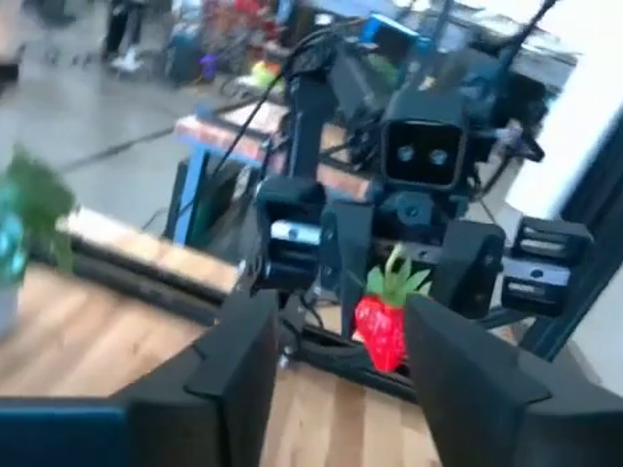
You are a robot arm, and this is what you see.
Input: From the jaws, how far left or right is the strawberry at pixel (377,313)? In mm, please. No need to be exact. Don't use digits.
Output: Twenty-four millimetres right
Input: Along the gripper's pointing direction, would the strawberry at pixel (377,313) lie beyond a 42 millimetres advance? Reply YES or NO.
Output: YES
